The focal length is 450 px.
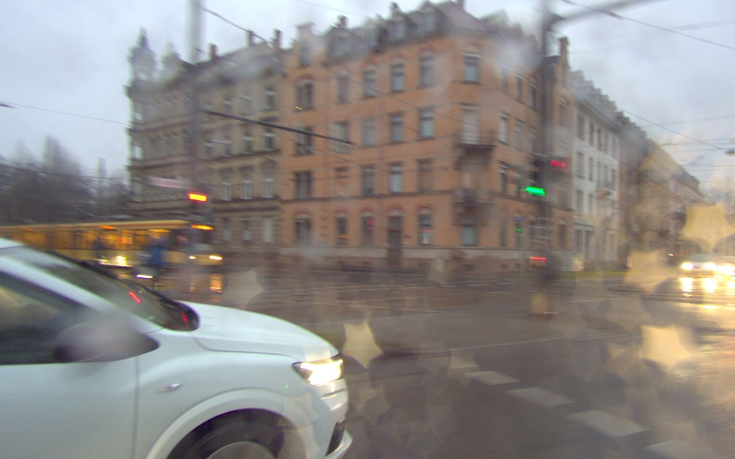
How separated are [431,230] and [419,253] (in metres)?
1.74

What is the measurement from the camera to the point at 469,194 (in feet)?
96.5

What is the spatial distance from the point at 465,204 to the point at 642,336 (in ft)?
74.6

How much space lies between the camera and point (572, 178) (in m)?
41.1

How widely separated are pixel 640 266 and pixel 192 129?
3230 centimetres

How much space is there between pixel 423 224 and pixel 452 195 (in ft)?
9.67

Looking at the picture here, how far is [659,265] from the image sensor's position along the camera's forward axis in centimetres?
4031

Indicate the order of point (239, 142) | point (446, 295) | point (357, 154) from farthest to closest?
1. point (239, 142)
2. point (357, 154)
3. point (446, 295)

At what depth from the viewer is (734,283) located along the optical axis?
85.3 ft

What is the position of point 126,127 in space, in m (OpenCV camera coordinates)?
(-24.86, -10.12, 49.17)

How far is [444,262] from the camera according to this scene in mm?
29057

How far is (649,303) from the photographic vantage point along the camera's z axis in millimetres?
10722

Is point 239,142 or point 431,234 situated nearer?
point 431,234

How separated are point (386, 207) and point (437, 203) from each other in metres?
4.02

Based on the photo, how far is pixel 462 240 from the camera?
2944 cm

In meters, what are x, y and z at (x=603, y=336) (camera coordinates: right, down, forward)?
(3.70, 1.61, 6.79)

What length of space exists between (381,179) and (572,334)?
84.4ft

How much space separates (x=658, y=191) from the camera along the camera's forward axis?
1284 inches

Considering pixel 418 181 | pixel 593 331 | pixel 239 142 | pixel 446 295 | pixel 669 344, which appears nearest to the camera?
pixel 669 344

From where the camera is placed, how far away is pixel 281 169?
37491 mm

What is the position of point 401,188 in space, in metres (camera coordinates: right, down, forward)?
(2.40, -2.72, 31.13)

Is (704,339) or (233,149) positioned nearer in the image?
(704,339)

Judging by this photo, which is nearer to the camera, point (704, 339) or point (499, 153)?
point (704, 339)
